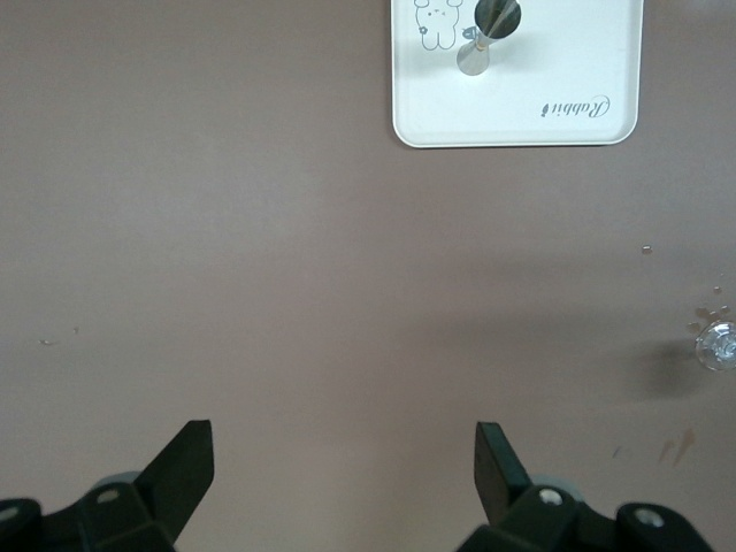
Input: How much distance separates the camera from the cream tray located at [553, 70] in centimetres?
Output: 56.0
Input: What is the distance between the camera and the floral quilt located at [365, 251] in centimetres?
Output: not in the image
